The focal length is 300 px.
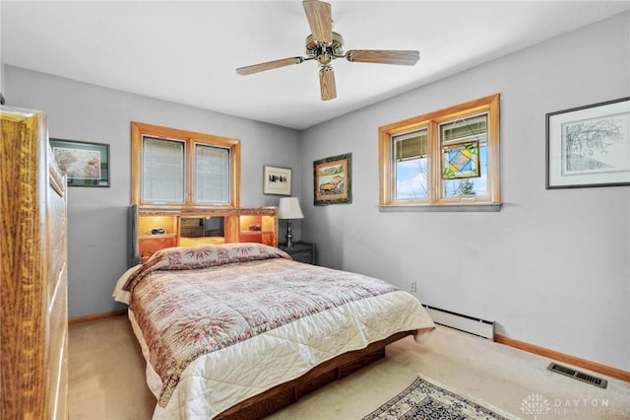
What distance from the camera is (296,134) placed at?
5.16m

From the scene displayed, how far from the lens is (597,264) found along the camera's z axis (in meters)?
2.26

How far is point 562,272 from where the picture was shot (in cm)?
242

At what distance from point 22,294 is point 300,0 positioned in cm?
227

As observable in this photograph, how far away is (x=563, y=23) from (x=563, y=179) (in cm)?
119

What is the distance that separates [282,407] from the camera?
1806 millimetres

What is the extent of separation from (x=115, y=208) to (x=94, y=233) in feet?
1.11

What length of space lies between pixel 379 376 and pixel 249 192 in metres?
3.15

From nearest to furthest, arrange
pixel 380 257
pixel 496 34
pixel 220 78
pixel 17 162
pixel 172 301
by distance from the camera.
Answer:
pixel 17 162 < pixel 172 301 < pixel 496 34 < pixel 220 78 < pixel 380 257

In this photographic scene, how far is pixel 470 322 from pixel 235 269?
236 cm

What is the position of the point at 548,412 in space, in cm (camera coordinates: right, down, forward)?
(139, 121, 179)

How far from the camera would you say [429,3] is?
2059mm

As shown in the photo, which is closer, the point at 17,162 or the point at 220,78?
the point at 17,162

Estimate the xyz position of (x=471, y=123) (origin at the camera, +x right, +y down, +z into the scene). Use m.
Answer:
(1.63, -0.90, 3.12)

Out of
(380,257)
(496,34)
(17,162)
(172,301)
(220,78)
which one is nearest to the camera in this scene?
(17,162)

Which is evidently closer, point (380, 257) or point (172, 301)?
point (172, 301)

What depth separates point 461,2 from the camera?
205cm

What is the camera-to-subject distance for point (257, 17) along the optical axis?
7.15 ft

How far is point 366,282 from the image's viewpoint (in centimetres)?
249

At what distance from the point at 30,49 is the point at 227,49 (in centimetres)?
172

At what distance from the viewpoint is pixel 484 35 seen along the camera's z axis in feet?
7.95

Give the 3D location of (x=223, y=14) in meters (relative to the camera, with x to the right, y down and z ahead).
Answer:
(-0.65, -1.40, 2.15)

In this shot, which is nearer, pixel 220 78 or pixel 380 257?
pixel 220 78
